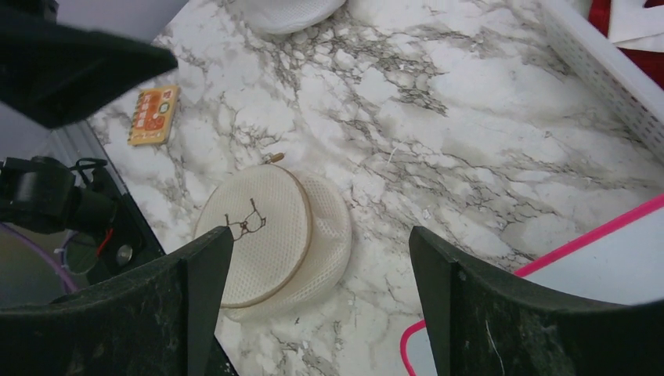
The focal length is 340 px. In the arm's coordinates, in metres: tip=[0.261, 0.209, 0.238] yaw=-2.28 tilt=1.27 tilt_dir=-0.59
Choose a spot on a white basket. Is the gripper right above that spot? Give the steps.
White basket: at (611, 72)
Spot straight below the gripper: (405, 282)
Gap right in the image ≈ 0.178 m
Gap up in the image ≈ 0.128 m
Image right, in the arm's axes = (cos(yaw), sin(yaw)) = (cos(-2.28), sin(-2.28)) = (-0.651, -0.759)
Image up, in the arm's axes = (-sin(yaw), cos(yaw)) = (0.759, -0.651)
Move = gap right × image right + gap up × image up = 0.178 × (-0.651, -0.759) + 0.128 × (0.759, -0.651) = (-0.019, -0.218) m
Goal = tip + move = (0.261, 0.209) + (-0.019, -0.218) = (0.242, -0.009) m
Distance to move = √((-0.019)² + (-0.218)²) = 0.219 m
Lined up (within 0.02 m)? 0.219 ≥ 0.02, so no
